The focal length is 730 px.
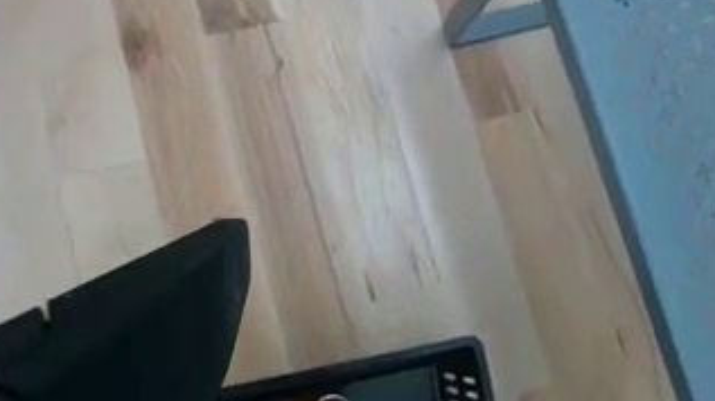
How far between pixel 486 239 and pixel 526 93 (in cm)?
9.0

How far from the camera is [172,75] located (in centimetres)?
40.2

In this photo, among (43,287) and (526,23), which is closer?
(43,287)

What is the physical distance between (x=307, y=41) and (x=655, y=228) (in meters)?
0.228

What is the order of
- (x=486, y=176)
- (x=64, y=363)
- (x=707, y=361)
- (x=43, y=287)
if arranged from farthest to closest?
(x=486, y=176) → (x=43, y=287) → (x=707, y=361) → (x=64, y=363)

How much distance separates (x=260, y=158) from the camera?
40.1 cm

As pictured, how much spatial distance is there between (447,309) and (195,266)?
0.321m

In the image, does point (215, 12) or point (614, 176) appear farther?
point (215, 12)

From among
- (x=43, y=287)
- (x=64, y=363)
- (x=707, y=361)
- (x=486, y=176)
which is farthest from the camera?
(x=486, y=176)

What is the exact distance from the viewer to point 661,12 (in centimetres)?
26.7

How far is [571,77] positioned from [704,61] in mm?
53

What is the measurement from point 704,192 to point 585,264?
0.510 feet

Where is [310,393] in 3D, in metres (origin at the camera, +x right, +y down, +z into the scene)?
(-0.022, 0.096, 0.385)

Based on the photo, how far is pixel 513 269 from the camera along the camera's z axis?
0.407 m

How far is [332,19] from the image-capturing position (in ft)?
1.359

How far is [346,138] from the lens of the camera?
40.6 cm

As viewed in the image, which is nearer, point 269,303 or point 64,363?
point 64,363

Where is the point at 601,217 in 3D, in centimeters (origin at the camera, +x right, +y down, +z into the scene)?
(14.1, 1.0, 41.5)

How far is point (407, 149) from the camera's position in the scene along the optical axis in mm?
409

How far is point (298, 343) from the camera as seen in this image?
1.285 feet

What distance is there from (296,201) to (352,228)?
0.033m

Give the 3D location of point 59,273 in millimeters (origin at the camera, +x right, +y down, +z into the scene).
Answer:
(-145, 35, 385)

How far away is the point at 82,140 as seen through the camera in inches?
15.49
